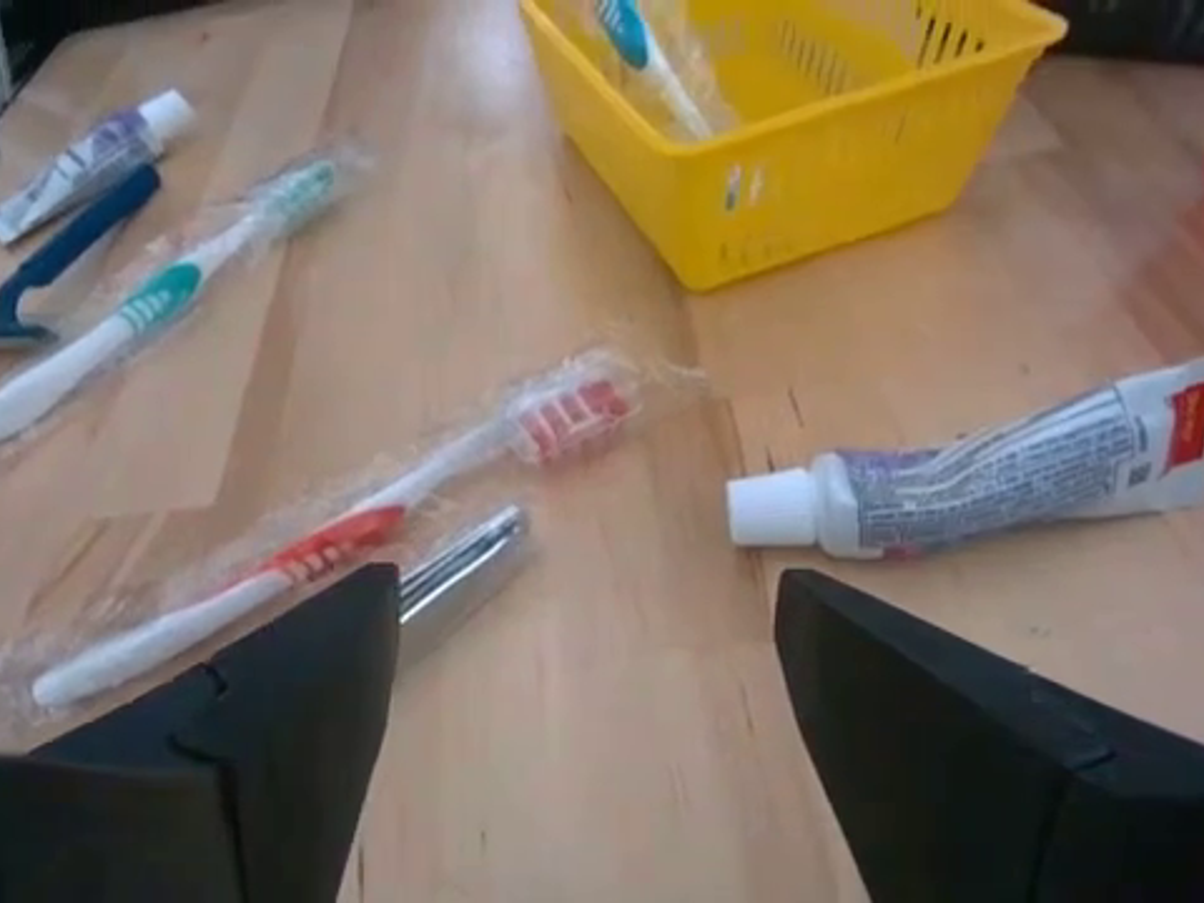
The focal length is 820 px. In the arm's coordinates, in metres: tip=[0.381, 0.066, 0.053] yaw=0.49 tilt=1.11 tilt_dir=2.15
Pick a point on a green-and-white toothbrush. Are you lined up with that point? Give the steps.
Green-and-white toothbrush: pixel (134, 327)
Going straight down, the gripper lands at: (643, 784)
Error right in the picture ≈ -0.158 m
Error up in the picture ≈ 0.160 m
Picture right, in the arm's axes = (cos(yaw), sin(yaw)) = (cos(0.49), sin(0.49)) = (0.882, 0.471)
Picture up, in the arm's axes = (-sin(yaw), cos(yaw)) = (-0.471, 0.882)
Move = error right × picture right + error up × picture up = -0.158 × (0.882, 0.471) + 0.160 × (-0.471, 0.882) = (-0.215, 0.067) m
New position = tip + move = (0.381, 0.066) + (-0.215, 0.067) = (0.166, 0.133) m
Length of the move = √((-0.215)² + 0.067²) = 0.225 m
Lined up (within 0.02 m)? 0.225 ≥ 0.02, so no
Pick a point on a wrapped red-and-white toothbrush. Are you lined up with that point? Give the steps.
Wrapped red-and-white toothbrush: pixel (322, 543)
Going straight down, the gripper lands at: (643, 784)
Error right in the picture ≈ -0.075 m
Error up in the picture ≈ 0.064 m
Picture right, in the arm's axes = (cos(yaw), sin(yaw)) = (cos(0.49), sin(0.49)) = (0.882, 0.471)
Picture up, in the arm's axes = (-sin(yaw), cos(yaw)) = (-0.471, 0.882)
Move = error right × picture right + error up × picture up = -0.075 × (0.882, 0.471) + 0.064 × (-0.471, 0.882) = (-0.096, 0.021) m
New position = tip + move = (0.381, 0.066) + (-0.096, 0.021) = (0.285, 0.087) m
Length of the move = √((-0.096)² + 0.021²) = 0.098 m
Lined up (within 0.02 m)? 0.098 ≥ 0.02, so no
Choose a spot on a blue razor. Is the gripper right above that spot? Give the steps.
Blue razor: pixel (48, 264)
Going straight down, the gripper lands at: (643, 784)
Error right in the picture ≈ -0.201 m
Error up in the picture ≈ 0.197 m
Picture right, in the arm's axes = (cos(yaw), sin(yaw)) = (cos(0.49), sin(0.49)) = (0.882, 0.471)
Picture up, in the arm's axes = (-sin(yaw), cos(yaw)) = (-0.471, 0.882)
Move = error right × picture right + error up × picture up = -0.201 × (0.882, 0.471) + 0.197 × (-0.471, 0.882) = (-0.270, 0.079) m
New position = tip + move = (0.381, 0.066) + (-0.270, 0.079) = (0.111, 0.145) m
Length of the move = √((-0.270)² + 0.079²) = 0.281 m
Lined up (within 0.02 m)? 0.281 ≥ 0.02, so no
